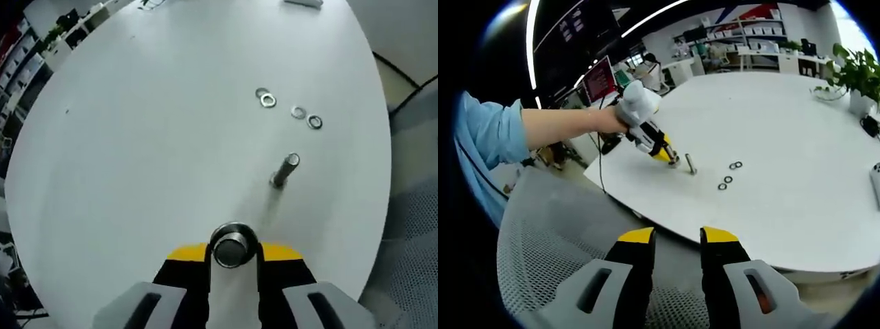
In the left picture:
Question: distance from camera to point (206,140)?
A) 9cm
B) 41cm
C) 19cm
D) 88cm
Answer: C)

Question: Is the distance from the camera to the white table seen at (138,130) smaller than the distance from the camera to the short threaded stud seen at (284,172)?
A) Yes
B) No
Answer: B)

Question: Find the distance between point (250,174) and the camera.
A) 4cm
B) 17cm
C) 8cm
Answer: B)

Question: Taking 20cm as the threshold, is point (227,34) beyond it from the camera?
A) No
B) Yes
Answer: B)

